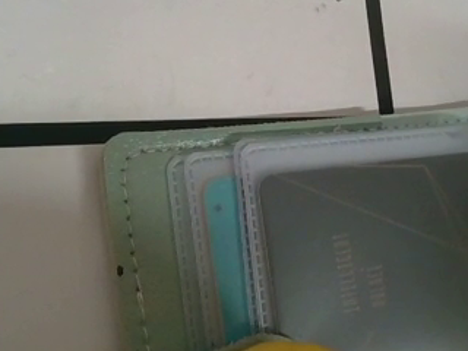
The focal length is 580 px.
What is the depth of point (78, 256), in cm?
9.7
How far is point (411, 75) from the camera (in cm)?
13.2
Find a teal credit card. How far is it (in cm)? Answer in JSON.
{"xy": [220, 198], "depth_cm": 10.3}
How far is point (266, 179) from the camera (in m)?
0.106
